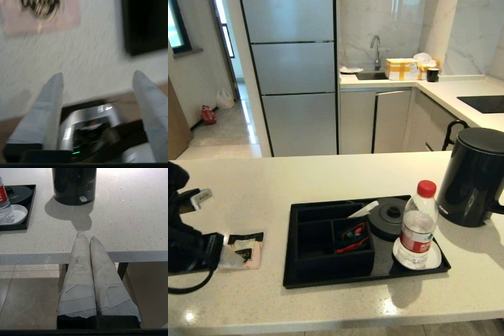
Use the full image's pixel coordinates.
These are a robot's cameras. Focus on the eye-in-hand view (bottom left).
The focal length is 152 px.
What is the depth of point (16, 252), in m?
0.325
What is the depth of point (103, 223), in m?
0.403
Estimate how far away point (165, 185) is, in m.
0.572
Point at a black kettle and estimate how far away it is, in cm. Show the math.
Location: (74, 184)
Opposite edges: (53, 186), (95, 186)
Size in pixels = 95 - 53 = 42 px
Actual size ~ 12.2 cm
Depth = focal length * actual size / size in pixels = 152 * 12.2 / 42 = 44.2 cm
